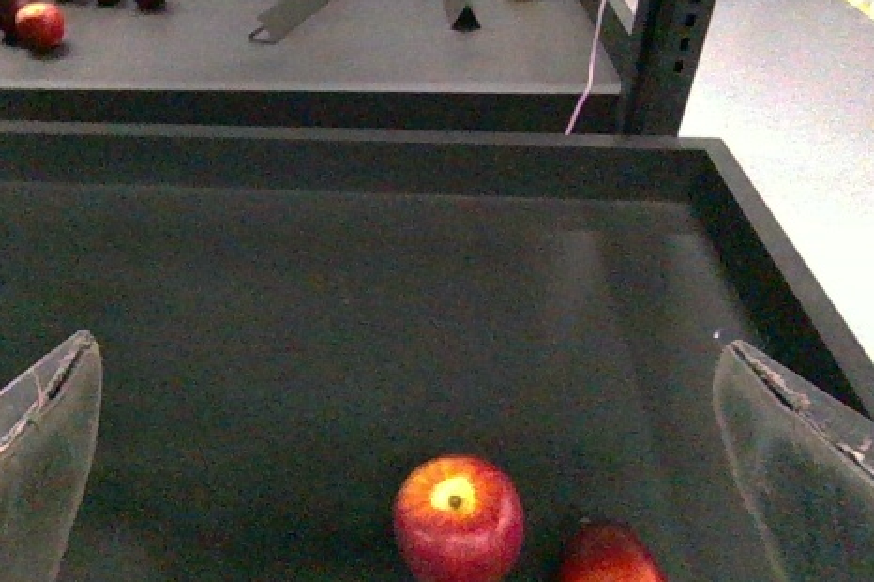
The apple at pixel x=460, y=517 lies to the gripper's right.
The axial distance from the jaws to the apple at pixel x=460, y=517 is 8.6 in.
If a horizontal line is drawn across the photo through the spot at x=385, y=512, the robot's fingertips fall above it.
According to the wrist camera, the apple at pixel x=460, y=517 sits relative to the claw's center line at 12.9 in down.
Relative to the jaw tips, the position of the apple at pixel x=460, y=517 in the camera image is lower.
